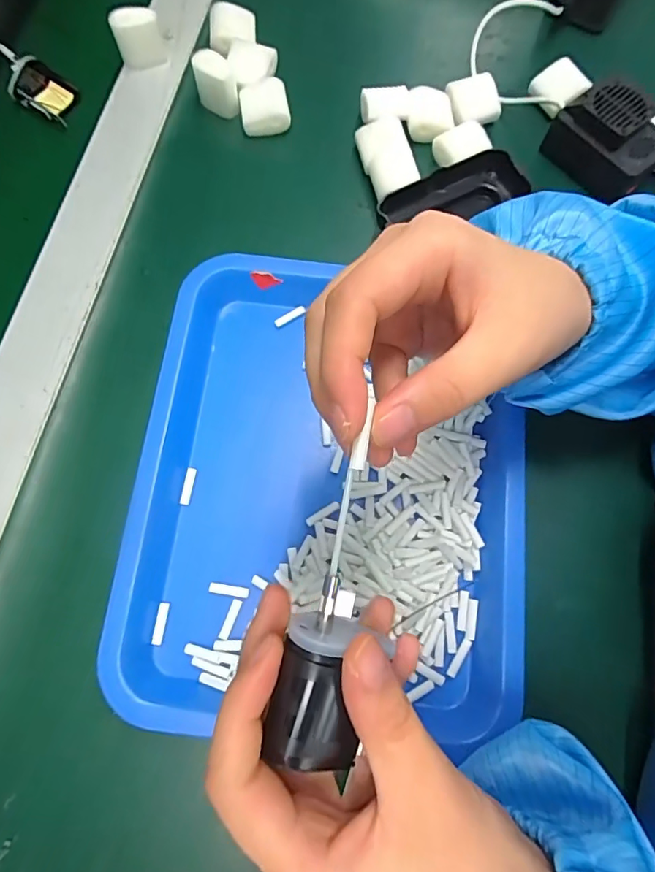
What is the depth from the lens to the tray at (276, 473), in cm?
30.8
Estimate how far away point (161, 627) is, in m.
0.291
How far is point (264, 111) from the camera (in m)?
0.382
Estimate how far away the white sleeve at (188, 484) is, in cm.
31.7
